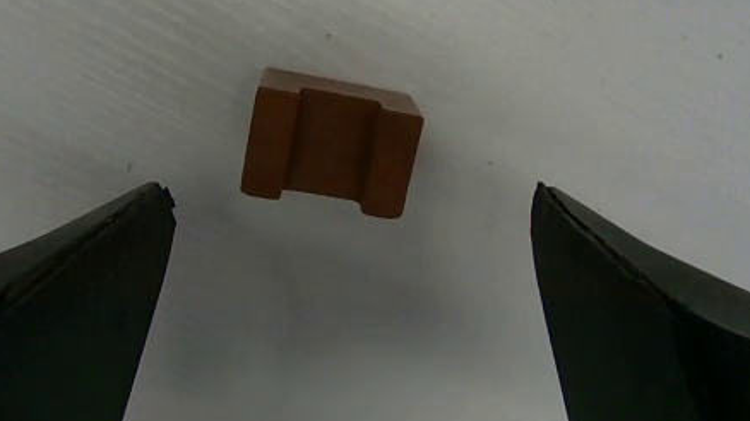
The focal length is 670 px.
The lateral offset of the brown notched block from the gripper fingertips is 0.006 m left.
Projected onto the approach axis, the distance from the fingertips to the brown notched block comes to 0.031 m.
